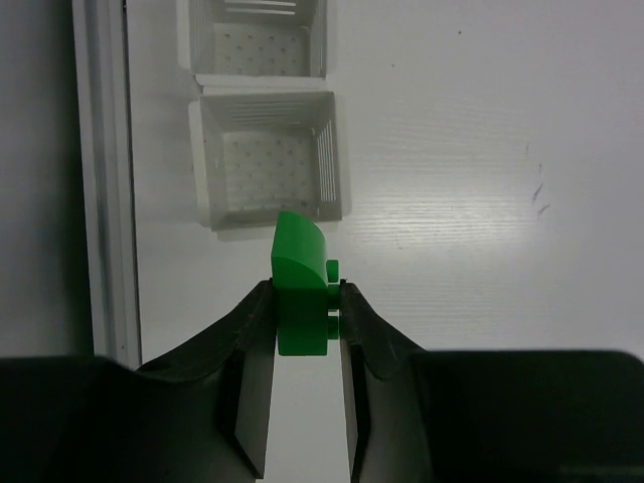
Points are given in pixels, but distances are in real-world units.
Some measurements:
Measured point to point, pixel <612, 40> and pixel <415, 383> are four hundred forty-nine millimetres apart.
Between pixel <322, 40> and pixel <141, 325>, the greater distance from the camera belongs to pixel <141, 325>.
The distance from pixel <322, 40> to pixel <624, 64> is three hundred ten millimetres.
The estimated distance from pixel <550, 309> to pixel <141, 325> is three hundred sixty-seven millimetres.
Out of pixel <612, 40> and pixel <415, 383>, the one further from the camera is pixel <612, 40>.
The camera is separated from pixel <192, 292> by three hundred twenty-two millimetres.
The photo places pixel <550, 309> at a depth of three hundred seventy-one millimetres.
